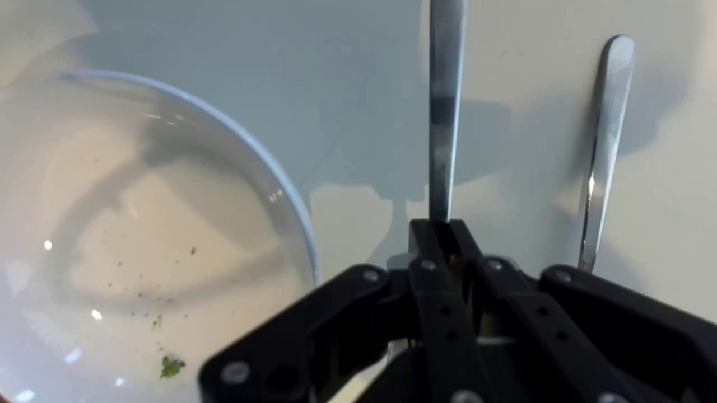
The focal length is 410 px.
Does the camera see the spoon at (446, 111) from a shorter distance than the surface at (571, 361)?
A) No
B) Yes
A
